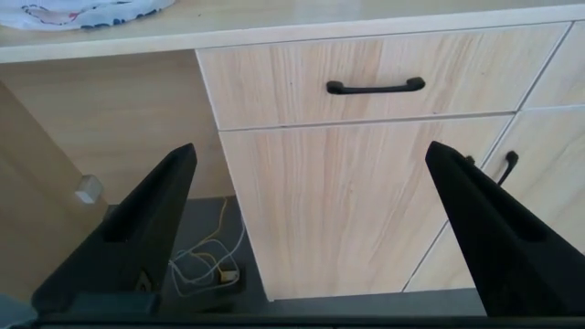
[request] which is deeper the point at (96, 164) or the point at (483, 127)
[reply] The point at (96, 164)
[request] Please determine whether the point at (159, 250) is closer to the camera than the point at (313, 195). (Y/N)
[reply] Y
[request] Could you check if the point at (297, 211) is closer to the camera than 200 centimetres? (Y/N)
[reply] Y
[request] Distance of the point at (159, 250) relative to the point at (86, 84), in cm? A rough figure will do. Say it as you would aloud.
[reply] One hundred three centimetres
[request] Compute the norm of the vector from the point at (338, 164) to the point at (96, 164). I need it in cm. A rough figure will do. Say it as you would aloud.
[reply] One hundred five centimetres
